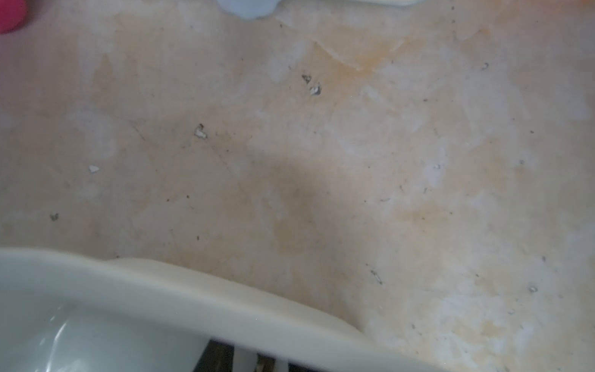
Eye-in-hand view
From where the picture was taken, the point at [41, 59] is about 9 centimeters away.
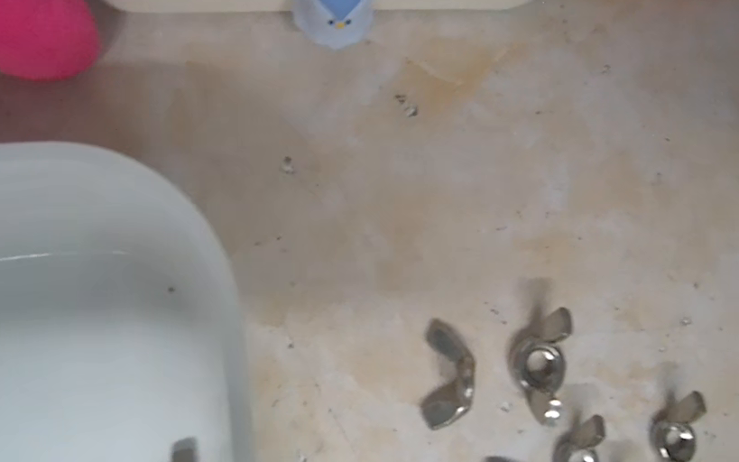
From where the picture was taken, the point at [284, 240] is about 23 centimeters away.
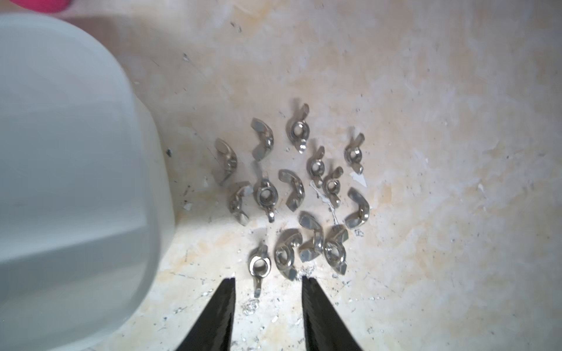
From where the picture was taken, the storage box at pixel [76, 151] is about 16 centimeters away.
